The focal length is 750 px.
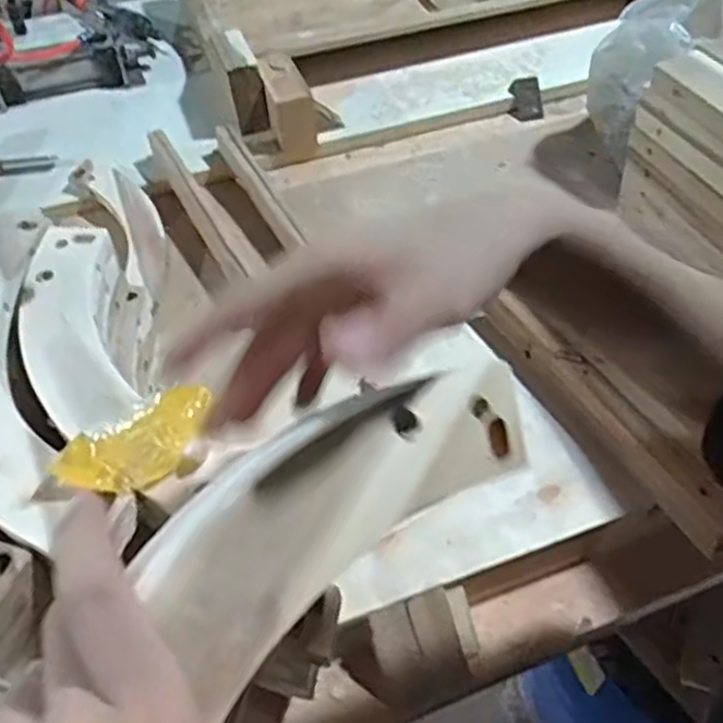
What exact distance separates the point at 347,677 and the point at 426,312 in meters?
0.411

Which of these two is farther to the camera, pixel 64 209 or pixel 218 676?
pixel 64 209

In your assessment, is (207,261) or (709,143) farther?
(207,261)

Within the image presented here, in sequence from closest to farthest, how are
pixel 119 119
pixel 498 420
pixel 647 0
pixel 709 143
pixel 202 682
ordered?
pixel 202 682, pixel 498 420, pixel 709 143, pixel 647 0, pixel 119 119

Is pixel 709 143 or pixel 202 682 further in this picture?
pixel 709 143

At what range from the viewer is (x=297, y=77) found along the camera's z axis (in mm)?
950

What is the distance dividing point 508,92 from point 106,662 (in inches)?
39.26

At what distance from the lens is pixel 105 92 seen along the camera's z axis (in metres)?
1.096

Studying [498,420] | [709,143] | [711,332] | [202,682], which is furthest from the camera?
[709,143]

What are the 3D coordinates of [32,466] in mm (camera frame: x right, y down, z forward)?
(-162, 51, 376)

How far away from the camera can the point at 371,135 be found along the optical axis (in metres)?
0.997

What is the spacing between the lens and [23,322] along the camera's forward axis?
0.452 metres

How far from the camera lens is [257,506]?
0.784 feet

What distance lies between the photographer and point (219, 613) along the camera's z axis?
23.0 cm

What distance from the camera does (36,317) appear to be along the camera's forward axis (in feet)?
1.486

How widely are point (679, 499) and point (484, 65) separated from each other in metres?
0.755

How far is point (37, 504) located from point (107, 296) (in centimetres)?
18.4

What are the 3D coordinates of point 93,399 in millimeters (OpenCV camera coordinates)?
(-141, 20, 399)

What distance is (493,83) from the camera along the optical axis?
1.054 m

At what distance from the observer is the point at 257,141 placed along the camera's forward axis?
99.0 cm

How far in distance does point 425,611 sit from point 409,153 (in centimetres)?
62.4

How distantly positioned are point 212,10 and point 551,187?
599mm

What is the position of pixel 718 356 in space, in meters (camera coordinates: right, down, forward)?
(0.167, -0.003, 0.350)
